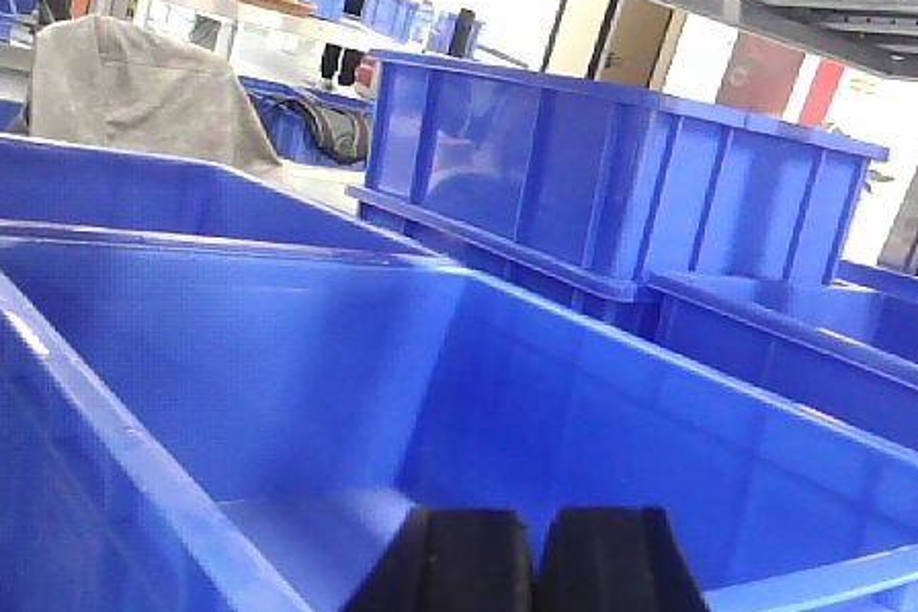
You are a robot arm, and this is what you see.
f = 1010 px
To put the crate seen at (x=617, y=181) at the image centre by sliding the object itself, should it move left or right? left
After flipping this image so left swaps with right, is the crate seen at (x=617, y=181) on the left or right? left
